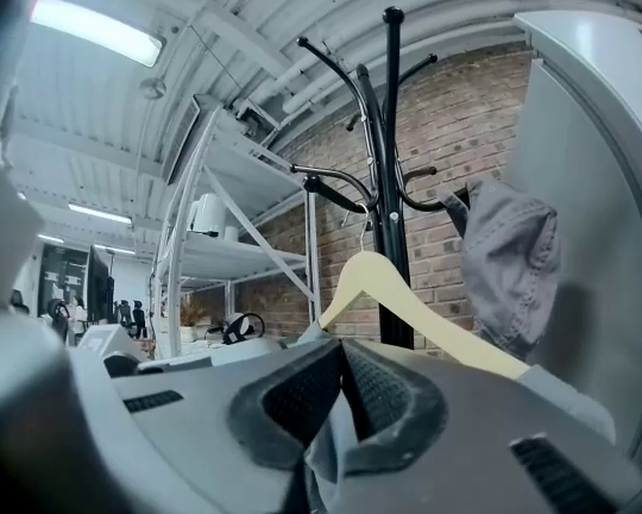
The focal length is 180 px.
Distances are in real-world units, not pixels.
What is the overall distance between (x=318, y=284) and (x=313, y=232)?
0.269 meters

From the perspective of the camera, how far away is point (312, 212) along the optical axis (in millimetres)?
952

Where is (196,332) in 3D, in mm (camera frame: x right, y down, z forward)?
(-680, 409, 858)

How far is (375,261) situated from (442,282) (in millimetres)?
567

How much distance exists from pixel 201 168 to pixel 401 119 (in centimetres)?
97.3

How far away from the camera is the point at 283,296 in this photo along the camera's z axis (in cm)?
116.5

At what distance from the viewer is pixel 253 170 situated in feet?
2.796

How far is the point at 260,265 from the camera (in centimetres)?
102.4

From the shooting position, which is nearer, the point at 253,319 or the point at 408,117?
the point at 408,117

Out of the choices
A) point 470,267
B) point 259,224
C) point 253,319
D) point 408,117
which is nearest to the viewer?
point 470,267

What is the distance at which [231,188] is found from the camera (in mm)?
982

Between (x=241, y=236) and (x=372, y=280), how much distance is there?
1614 millimetres

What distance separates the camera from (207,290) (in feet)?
6.304

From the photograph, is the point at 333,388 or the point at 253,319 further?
the point at 253,319

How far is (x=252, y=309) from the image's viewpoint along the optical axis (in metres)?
1.381

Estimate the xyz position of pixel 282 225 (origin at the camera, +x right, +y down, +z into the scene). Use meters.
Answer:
(-0.274, -0.221, 1.256)

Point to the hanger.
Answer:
(416,302)

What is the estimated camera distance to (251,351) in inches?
4.07
